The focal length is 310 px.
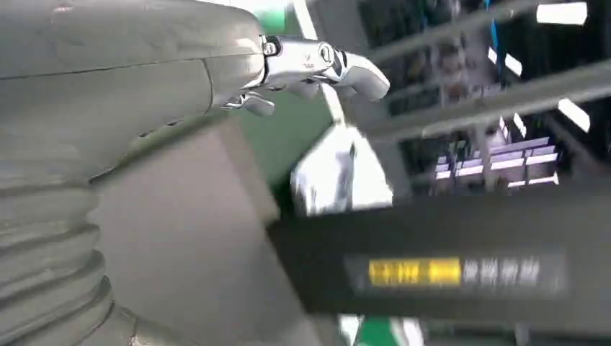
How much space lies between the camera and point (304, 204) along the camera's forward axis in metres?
0.418

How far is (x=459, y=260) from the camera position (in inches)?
10.09

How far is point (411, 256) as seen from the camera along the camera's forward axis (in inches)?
10.77

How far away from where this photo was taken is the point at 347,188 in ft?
1.585

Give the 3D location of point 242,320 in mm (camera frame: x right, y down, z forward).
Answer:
(-66, 141, 296)

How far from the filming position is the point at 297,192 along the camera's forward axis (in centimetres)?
42.8

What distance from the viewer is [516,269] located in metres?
0.240

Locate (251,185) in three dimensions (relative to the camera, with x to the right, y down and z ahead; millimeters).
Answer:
(-67, 13, 351)

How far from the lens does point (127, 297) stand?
0.666 ft

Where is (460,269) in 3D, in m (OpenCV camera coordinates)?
(0.127, 0.081, 0.259)

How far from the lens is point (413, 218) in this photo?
0.869 feet

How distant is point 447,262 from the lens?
262 millimetres
